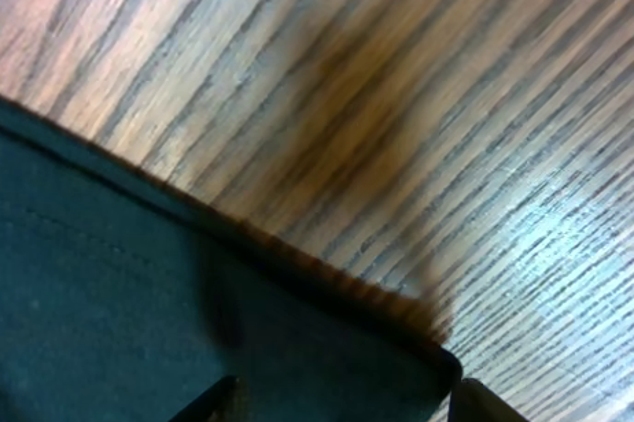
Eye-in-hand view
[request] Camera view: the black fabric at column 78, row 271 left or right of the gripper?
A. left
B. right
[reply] A
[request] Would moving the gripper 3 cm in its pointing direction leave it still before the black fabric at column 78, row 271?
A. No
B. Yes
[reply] A
